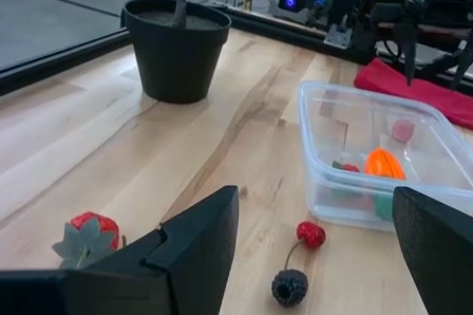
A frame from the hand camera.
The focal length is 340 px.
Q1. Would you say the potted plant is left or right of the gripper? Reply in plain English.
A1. To line up with the potted plant, the gripper must shift left.

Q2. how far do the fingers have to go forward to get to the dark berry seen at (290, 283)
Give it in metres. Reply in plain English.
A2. For the fingertips to be even with the dark berry seen at (290, 283), the arm must advance 0.084 meters.

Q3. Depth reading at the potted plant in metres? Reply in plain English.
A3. The camera sees the potted plant at a depth of 0.353 meters.

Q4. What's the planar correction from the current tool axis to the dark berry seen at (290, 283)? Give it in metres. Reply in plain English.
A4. To line the gripper up with the dark berry seen at (290, 283) in its own frame, it should move 0.007 meters left and 0.111 meters down.

